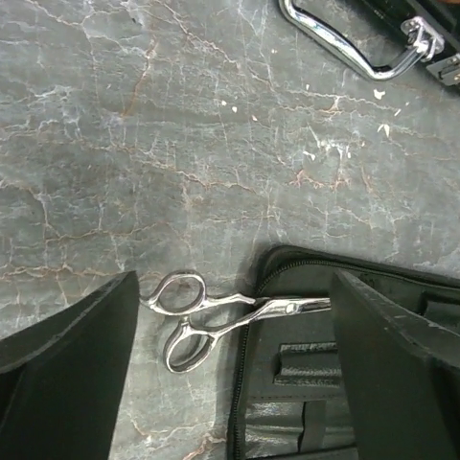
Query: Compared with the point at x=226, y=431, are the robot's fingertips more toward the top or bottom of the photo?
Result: The robot's fingertips are closer to the top edge than the point at x=226, y=431.
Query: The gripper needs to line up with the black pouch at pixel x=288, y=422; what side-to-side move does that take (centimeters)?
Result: Should be 3.1 cm right.
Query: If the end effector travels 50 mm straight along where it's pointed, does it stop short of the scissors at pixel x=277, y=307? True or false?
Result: false
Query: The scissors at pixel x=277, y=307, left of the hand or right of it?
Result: Looks like right.
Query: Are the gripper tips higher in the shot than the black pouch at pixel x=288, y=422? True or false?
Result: True.
